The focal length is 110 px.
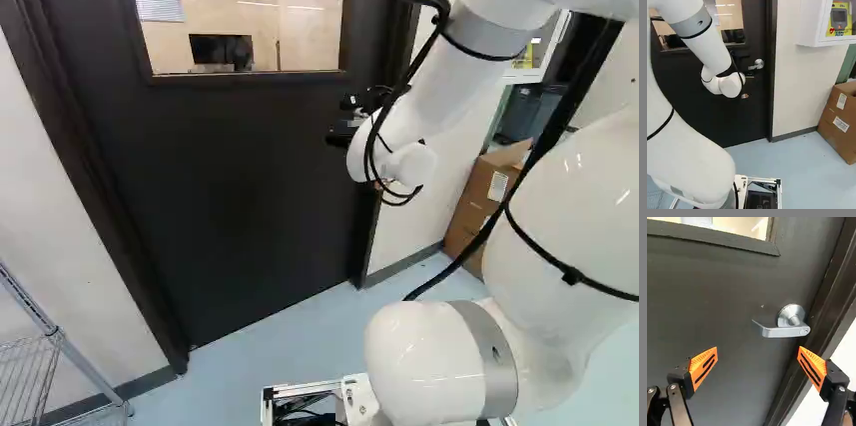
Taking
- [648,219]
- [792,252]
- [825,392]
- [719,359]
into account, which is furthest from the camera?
[719,359]

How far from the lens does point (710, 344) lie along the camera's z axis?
0.953ft

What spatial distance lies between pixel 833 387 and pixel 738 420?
66.3 cm

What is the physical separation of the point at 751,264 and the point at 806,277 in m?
0.14

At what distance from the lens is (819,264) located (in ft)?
0.83

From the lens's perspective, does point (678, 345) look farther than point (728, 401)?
No

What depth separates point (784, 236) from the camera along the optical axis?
0.21 metres

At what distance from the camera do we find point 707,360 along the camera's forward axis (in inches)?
6.12

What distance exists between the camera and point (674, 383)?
0.340 feet

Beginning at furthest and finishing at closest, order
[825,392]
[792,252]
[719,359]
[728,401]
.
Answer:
[728,401]
[719,359]
[792,252]
[825,392]

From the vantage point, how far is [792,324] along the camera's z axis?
0.28 meters

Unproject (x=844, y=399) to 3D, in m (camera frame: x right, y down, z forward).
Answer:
(0.083, 0.069, 0.088)

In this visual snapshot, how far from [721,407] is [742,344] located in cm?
34.7

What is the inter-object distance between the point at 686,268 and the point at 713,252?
5.8 cm

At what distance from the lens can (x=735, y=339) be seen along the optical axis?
0.30 metres

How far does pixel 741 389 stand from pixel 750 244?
1.520ft

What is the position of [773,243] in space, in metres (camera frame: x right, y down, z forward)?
(0.043, -0.152, 0.212)

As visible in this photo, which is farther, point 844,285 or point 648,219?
point 844,285

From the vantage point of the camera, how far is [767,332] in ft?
0.77

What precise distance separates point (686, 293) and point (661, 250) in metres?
0.08

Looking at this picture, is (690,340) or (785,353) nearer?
(690,340)

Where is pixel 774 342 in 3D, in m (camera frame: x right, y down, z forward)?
(0.072, 0.066, 0.339)

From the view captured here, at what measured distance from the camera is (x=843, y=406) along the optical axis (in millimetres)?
83
